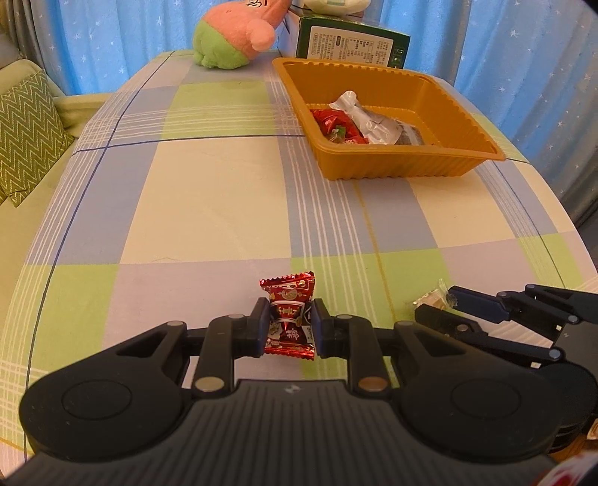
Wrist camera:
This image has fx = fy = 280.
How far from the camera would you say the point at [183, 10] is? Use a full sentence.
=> The distance between the lens and the point at [183, 10] is 59.4 centimeters.
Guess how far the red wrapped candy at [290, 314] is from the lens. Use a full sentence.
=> The camera is separated from the red wrapped candy at [290, 314] by 15.3 centimeters.
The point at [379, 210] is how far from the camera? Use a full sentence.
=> The point at [379, 210] appears at a camera distance of 27.1 centimeters.
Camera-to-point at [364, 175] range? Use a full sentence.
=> The camera sees the point at [364, 175] at a depth of 29.0 centimeters.
